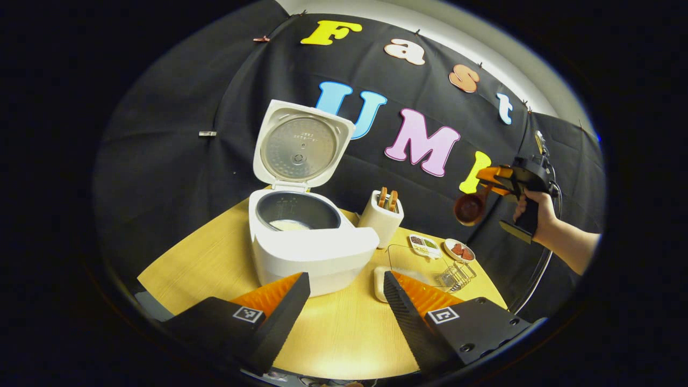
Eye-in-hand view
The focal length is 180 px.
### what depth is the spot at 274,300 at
0.090m

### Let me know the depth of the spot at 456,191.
0.758m

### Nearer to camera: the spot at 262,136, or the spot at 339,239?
the spot at 339,239

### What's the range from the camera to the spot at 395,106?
0.663m

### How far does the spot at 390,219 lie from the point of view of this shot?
0.520m

